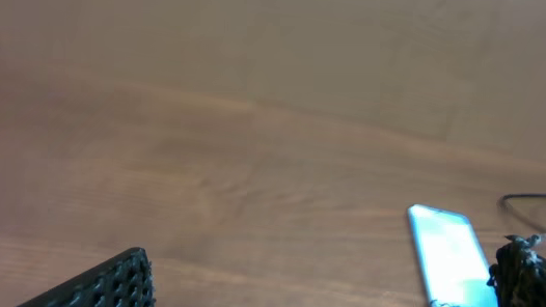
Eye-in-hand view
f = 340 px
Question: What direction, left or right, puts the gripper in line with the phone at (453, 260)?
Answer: right

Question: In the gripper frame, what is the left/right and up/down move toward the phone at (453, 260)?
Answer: right by 5.8 in and down by 7.6 in

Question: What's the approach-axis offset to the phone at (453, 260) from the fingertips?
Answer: approx. 7.7 in

